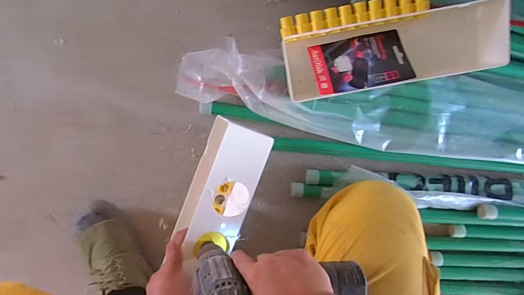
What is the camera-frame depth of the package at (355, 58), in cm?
53.8
